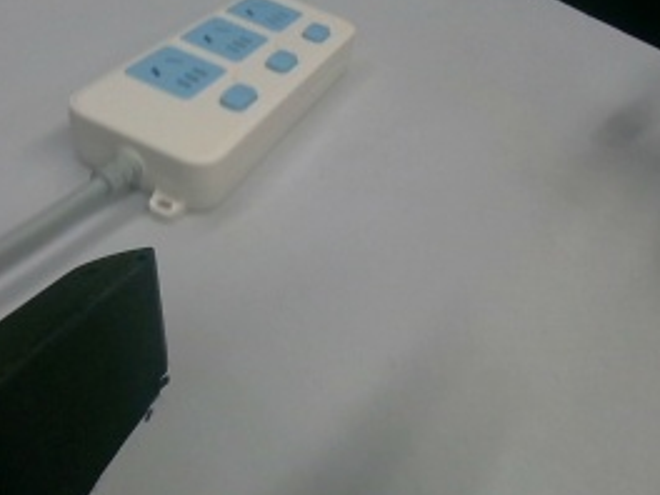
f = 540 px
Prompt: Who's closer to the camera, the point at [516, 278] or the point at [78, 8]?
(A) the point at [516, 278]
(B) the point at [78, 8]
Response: (A) the point at [516, 278]

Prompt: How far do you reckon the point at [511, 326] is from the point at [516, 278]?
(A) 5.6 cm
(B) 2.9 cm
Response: (B) 2.9 cm

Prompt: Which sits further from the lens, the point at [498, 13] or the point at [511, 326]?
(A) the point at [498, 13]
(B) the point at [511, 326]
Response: (A) the point at [498, 13]

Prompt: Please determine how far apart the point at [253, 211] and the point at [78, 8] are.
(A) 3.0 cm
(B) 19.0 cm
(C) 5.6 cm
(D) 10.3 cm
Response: (B) 19.0 cm

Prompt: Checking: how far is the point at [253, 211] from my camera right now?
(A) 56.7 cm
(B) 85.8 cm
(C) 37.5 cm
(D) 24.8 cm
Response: (D) 24.8 cm

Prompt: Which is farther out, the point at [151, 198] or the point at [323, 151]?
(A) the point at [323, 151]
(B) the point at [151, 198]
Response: (A) the point at [323, 151]

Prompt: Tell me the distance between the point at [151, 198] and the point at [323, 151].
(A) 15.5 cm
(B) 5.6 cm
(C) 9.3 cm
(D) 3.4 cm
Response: (C) 9.3 cm

